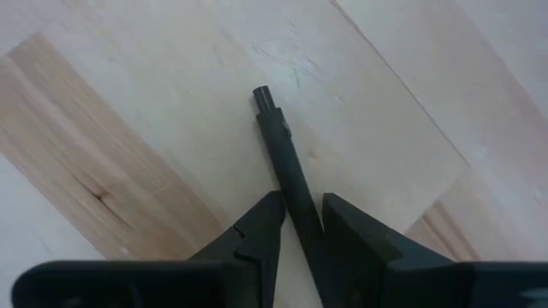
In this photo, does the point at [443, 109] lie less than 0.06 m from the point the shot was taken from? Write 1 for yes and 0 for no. 0
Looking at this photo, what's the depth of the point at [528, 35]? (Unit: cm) around 10.7 cm
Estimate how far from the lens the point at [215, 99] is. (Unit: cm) around 8.9 cm
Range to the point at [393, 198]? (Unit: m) around 0.100 m
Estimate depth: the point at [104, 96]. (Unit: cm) around 8.3 cm
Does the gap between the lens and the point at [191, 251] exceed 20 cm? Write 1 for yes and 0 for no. 0
